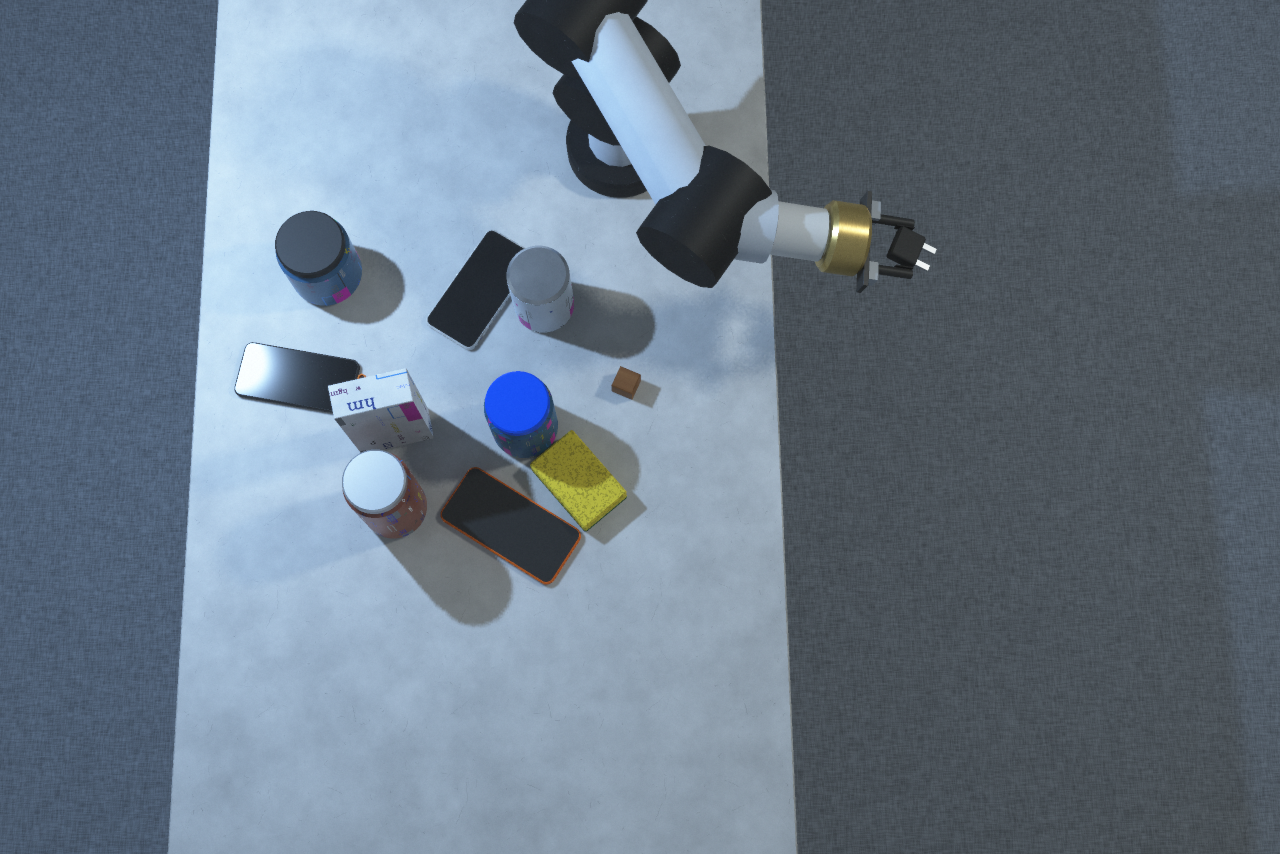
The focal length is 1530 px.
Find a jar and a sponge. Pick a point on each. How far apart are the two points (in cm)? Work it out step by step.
Jar: pixel (521, 414), depth ≈ 173.4 cm
Sponge: pixel (578, 480), depth ≈ 180.1 cm
Gap in the image plane ≈ 9.9 cm
Depth gap = 180.1 - 173.4 = 6.7 cm
Straight-line distance = √(gap in the image plane² + depth gap²) = √(9.9² + 6.7²) = 12.0 cm
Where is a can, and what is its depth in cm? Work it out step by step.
Position in the image: (540, 288)
Edges: (511, 294), (570, 283)
Size in the image = √((570 - 511)² + (294 - 283)²) = 60 px
Physical size ≈ 7.0 cm
Distance = focal length · physical size / size in the image = 1530 · 7.0 / 60 = 178.5 cm
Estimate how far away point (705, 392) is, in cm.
185.6
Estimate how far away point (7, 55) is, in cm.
274.7
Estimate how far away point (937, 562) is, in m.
2.49
